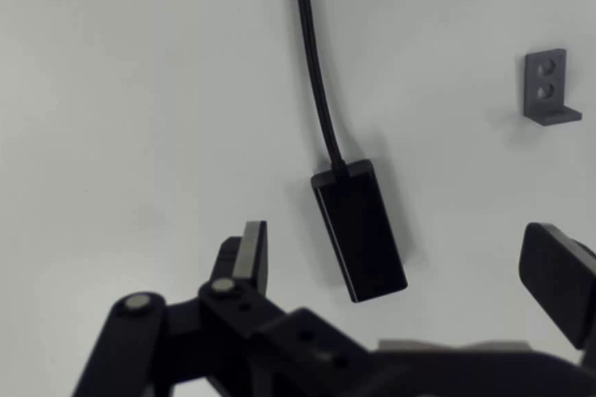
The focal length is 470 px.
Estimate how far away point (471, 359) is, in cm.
8.6
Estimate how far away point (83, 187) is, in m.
0.208
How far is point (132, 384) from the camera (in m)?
0.082
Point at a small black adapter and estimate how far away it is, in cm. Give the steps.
Location: (345, 187)
Endpoints: (332, 240), (389, 222)
Size in the image = sqrt((389 - 332)**2 + (240 - 222)**2) = 60 px
Actual size ~ 2.6 cm
Distance from the camera = focal length * actual size / size in the image = 470 * 2.6 / 60 = 20.4 cm
